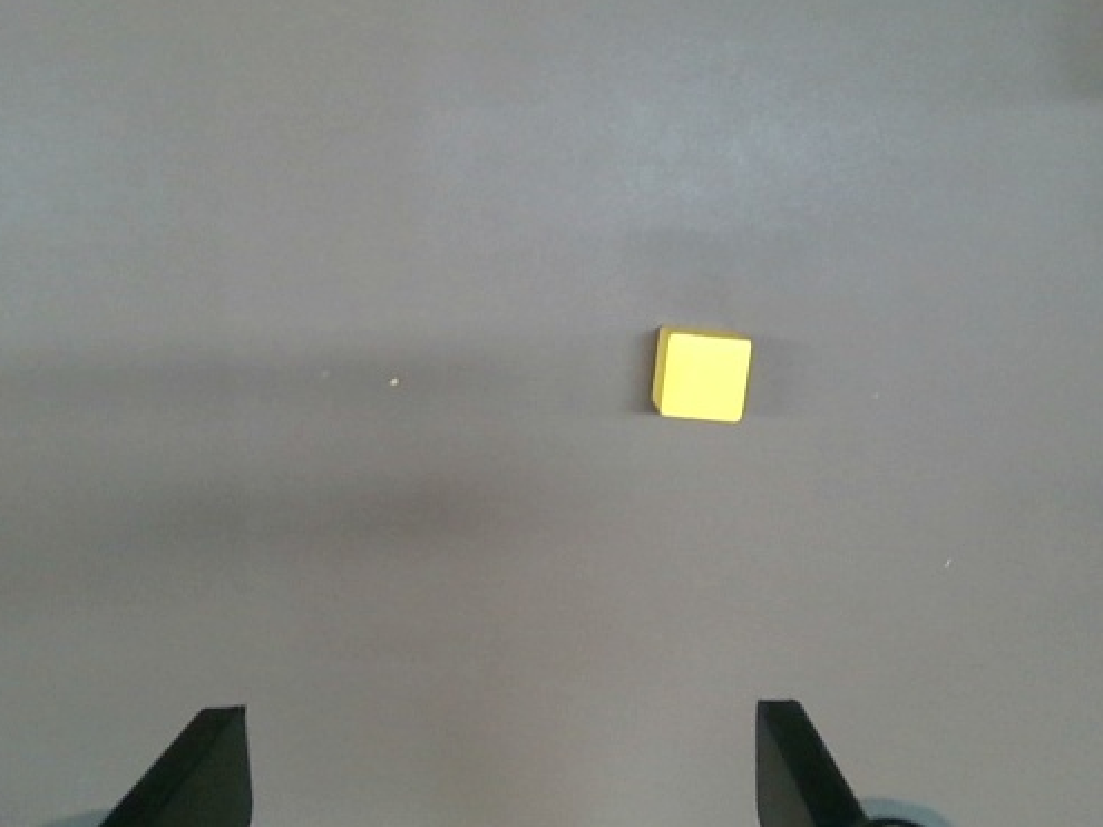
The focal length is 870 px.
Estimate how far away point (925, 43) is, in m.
0.513
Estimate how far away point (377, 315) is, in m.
0.547
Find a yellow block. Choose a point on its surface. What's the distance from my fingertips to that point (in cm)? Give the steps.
Where the fingertips would meet: pixel (503, 718), depth ≈ 16.4 cm
Yellow block: pixel (700, 366), depth ≈ 51.5 cm
Ahead = object depth - fingertip depth = 51.5 - 16.4 = 35.1 cm
Right of the fingertips ≈ 9.4 cm
Down from the fingertips ≈ -8.2 cm
Straight-line distance = sqrt(ahead^2 + right^2 + down^2) = sqrt(35.1^2 + 9.4^2 + (-8.2)^2) = 37.3 cm
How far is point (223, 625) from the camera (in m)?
0.588
